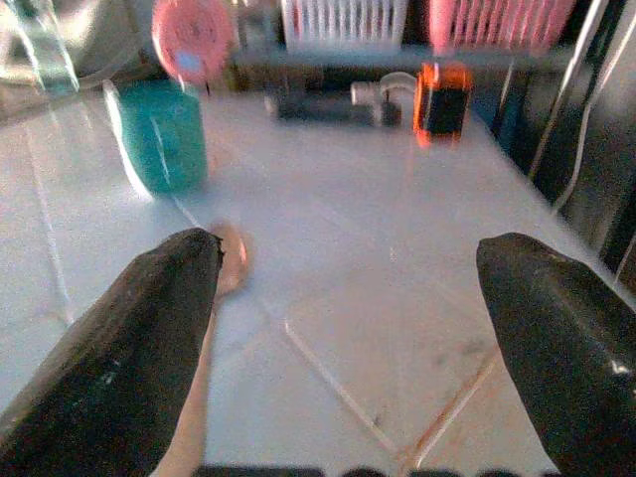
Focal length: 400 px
Query: ok so the spot at pixel (99, 181) and the spot at pixel (600, 400), which one is further away from the camera in this shot
Result: The spot at pixel (99, 181).
Query: Looking at this photo, what's the depth of the spot at pixel (518, 316)? Roughly is fine.
Result: Around 8 centimeters.
Query: Depth of the spot at pixel (453, 30) minus depth of the spot at pixel (183, 212)? Roughly is fine.
Result: Around 36 centimeters.
Query: Is the spot at pixel (587, 358) nearer the camera than the spot at pixel (57, 272), or is it the reverse?
Result: The spot at pixel (587, 358).
Query: How far is the spot at pixel (99, 181) from the spot at pixel (57, 272)? Roughly is fine.
Result: Around 17 centimeters.
